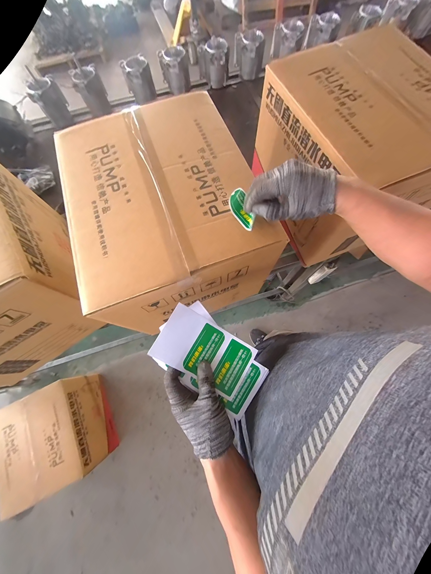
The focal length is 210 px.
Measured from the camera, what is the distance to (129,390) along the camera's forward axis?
1342 mm

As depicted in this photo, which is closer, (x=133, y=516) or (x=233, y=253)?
(x=233, y=253)

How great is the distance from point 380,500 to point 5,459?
4.629ft

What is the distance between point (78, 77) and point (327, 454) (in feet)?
4.505

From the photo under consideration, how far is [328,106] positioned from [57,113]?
1.119 metres

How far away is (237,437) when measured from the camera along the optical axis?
40.0 centimetres

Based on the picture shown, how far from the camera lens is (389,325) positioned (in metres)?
1.431

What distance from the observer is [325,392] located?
0.789 ft

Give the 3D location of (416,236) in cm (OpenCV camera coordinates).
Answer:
(29.7, -7.5, 30.5)

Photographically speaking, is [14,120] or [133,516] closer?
[14,120]

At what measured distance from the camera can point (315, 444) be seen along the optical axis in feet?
0.680

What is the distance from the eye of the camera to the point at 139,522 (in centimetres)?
117.3

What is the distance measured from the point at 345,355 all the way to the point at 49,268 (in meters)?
0.569

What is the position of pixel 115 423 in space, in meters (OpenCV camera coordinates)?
(-0.596, 0.816, 1.234)

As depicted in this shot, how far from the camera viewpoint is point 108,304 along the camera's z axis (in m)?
0.334

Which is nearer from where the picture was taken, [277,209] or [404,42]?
[277,209]

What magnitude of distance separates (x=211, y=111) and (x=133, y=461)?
169.7 cm

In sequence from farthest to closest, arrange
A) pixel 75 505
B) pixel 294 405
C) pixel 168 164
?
pixel 75 505
pixel 168 164
pixel 294 405

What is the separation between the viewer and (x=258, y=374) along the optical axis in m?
0.350

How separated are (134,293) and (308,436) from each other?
298 millimetres

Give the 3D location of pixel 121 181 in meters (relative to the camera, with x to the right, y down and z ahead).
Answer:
(-0.187, -0.210, 0.410)

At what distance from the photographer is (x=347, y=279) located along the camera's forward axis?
1.480 metres

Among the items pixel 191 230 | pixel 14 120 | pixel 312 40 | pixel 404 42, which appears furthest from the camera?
pixel 312 40
